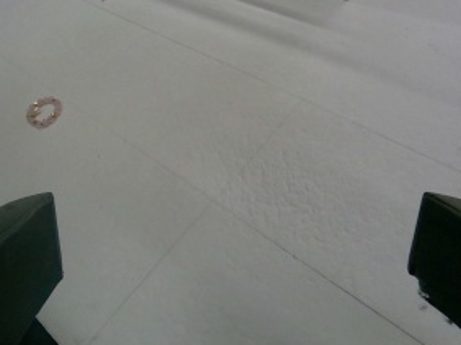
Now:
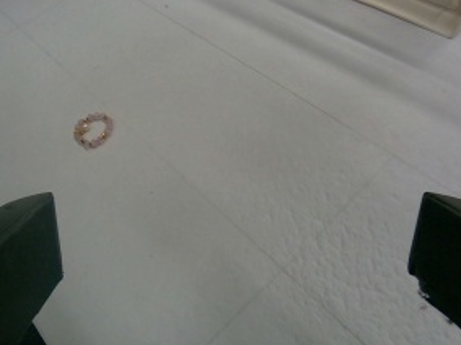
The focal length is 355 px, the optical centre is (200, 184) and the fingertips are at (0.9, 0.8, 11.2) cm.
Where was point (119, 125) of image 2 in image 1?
[66, 105]
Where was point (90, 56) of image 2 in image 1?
[36, 50]
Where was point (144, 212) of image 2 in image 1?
[93, 173]
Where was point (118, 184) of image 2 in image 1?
[69, 154]
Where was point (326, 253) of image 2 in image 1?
[249, 182]
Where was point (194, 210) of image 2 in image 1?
[137, 165]
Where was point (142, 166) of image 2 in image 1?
[89, 136]
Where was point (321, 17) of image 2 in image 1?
out of view
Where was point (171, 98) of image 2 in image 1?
[112, 77]
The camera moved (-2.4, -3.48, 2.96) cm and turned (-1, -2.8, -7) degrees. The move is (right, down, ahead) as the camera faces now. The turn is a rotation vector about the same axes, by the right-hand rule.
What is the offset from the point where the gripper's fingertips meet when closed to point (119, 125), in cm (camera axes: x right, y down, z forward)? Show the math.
Match in image 1: (66, 105)
Lens distortion: small
Corrected for the turn = (66, 105) rotated by (1, 2.8, 7) degrees = (96, 85)
Parallax in y = 85 - 125 = -40 px
Pixels from centre = 85 - 184 = -99 px
Depth = (focal length * move down - pixels from centre * move ahead) / parallax = (355 * (-3.48) - (-99) * 2.96) / (-40) = (-1235.4 - (-293.04)) / (-40) = -942.36 / (-40) = 23.6 cm
Right of the camera = (x - centre x) * depth / focal length = (119 - 200) * 23.6 / 355 = -5.4 cm
Down from the camera = (y - centre y) * depth / focal length = (125 - 184) * 23.6 / 355 = -3.9 cm
Offset = (right, down, depth) - fingertips = (-5.4, -3.9, 23.6) - (0.9, 0.8, 11.2) = (-6.3, -4.7, 12.4) cm
Between the fingers? no
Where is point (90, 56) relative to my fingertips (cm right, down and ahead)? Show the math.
Match in image 1: (36, 50)
Lens distortion: small
Corrected for the turn = (36, 50) rotated by (1, 2.8, 7) degrees = (73, 28)
Parallax in y = 28 - 56 = -28 px
Pixels from centre = 28 - 184 = -156 px
Depth = (focal length * move down - pixels from centre * move ahead) / parallax = (355 * (-3.48) - (-156) * 2.96) / (-28) = (-1235.4 - (-461.76)) / (-28) = -773.64 / (-28) = 27.6 cm
Right of the camera ≈ -8.6 cm
Down from the camera ≈ -10.1 cm
Offset = (right, down, depth) - fingertips = (-8.6, -10.1, 27.6) - (0.9, 0.8, 11.2) = (-9.5, -10.9, 16.4) cm
Between the fingers? no
